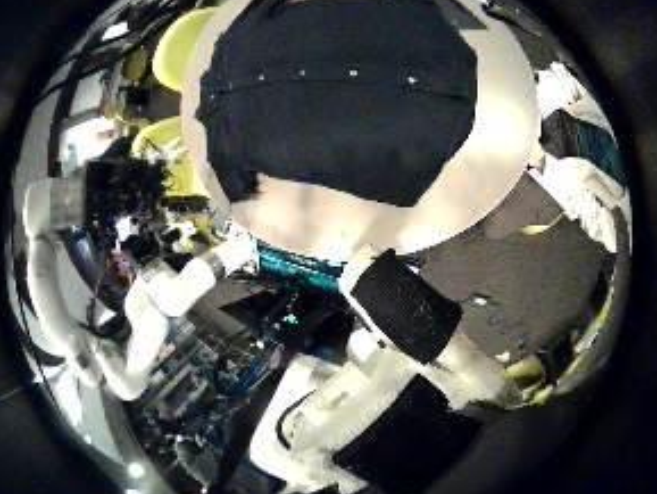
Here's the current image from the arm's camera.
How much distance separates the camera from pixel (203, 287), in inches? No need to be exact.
approx. 15 inches
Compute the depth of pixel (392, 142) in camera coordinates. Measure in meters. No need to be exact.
approx. 0.23 meters
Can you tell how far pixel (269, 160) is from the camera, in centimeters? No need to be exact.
approx. 30 centimeters
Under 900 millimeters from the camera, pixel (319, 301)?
yes
